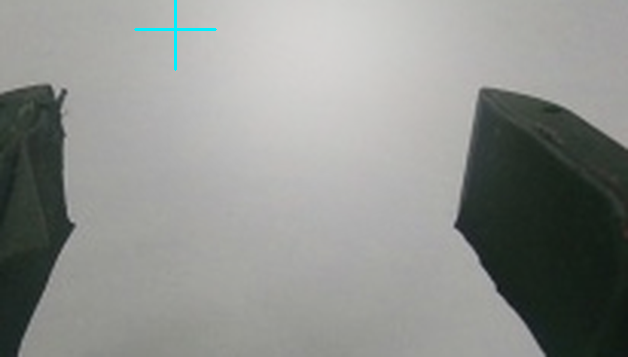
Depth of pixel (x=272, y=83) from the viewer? 22.7 cm.
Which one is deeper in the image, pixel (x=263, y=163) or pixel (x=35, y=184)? Pixel (x=263, y=163).
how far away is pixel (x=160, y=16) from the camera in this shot 24.0 cm.
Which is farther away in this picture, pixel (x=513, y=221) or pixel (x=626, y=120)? Pixel (x=626, y=120).
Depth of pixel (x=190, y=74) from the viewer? 22.1 cm.
